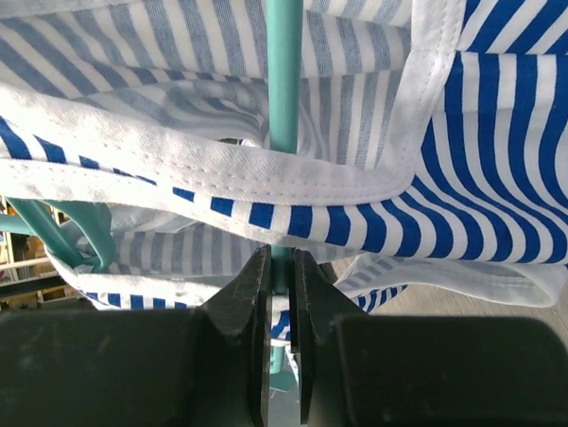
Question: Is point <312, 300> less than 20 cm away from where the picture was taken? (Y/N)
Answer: Y

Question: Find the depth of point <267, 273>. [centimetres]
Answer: 11.6 cm

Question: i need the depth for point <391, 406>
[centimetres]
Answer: 2.9 cm

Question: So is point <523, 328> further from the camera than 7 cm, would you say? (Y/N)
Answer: N

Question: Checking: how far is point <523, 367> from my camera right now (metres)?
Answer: 0.030 m

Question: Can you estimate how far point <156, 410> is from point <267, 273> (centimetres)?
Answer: 8.5 cm

